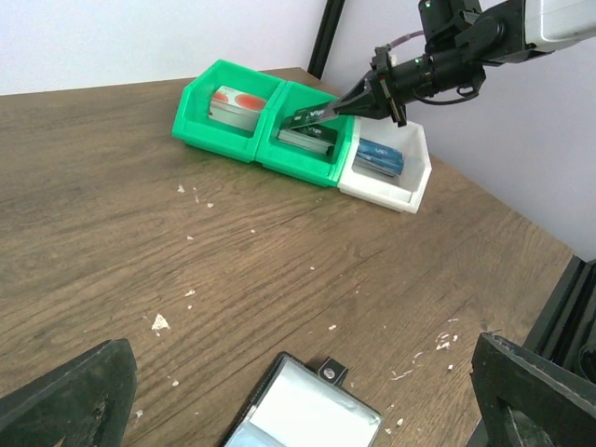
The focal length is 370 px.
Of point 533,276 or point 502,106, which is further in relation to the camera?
point 502,106

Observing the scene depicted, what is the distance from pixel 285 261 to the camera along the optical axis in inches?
16.76

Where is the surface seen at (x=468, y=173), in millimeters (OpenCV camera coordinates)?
(343, -109, 745)

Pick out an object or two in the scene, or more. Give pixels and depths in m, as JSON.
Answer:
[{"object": "dark card", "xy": [315, 114], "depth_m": 0.587}]

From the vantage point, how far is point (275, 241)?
0.444m

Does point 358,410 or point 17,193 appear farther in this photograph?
point 17,193

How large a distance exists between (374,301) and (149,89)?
0.520m

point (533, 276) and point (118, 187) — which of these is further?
point (533, 276)

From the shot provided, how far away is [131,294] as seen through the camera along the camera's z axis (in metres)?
0.344

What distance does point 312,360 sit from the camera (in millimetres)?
344

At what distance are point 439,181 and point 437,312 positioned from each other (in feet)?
1.010

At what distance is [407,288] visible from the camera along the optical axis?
0.446 metres

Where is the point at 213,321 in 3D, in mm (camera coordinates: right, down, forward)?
(-84, 90, 346)

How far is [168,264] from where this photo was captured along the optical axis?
37.9 cm

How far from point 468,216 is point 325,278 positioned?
317 mm

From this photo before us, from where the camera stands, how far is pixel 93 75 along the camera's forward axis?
58.3cm

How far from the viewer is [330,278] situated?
42.4 centimetres

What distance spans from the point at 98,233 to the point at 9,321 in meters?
0.115
